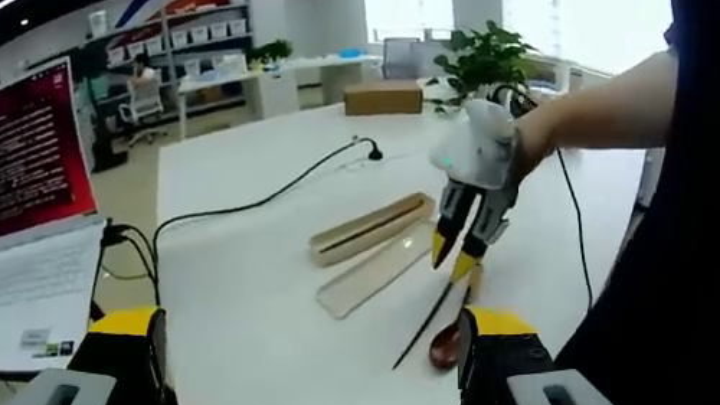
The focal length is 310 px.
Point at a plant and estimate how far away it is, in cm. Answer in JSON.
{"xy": [274, 51], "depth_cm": 327.6}
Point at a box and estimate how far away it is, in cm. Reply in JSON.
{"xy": [386, 97], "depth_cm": 111.4}
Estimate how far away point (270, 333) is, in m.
0.33
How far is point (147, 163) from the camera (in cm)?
319.0
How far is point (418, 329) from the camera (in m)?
0.32
